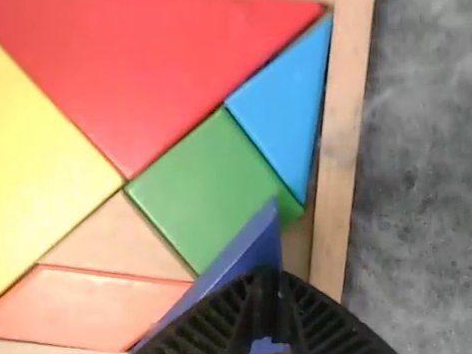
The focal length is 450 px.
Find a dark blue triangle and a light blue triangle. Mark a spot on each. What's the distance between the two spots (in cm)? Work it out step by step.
Dark blue triangle: pixel (240, 266), depth ≈ 11.7 cm
Light blue triangle: pixel (280, 110), depth ≈ 11.9 cm
Offset in the image plane ≈ 4.2 cm
Depth offset = 11.9 - 11.7 = 0.2 cm
Distance = sqrt(offset in the image plane^2 + depth offset^2) = sqrt(4.2^2 + 0.2^2) = 4.2 cm
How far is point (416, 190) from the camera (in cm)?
13.2
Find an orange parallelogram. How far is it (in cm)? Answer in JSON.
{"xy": [74, 306], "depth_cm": 13.5}
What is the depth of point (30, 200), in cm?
12.7
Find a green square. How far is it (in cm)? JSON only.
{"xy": [199, 191], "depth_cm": 12.4}
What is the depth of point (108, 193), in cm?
12.5
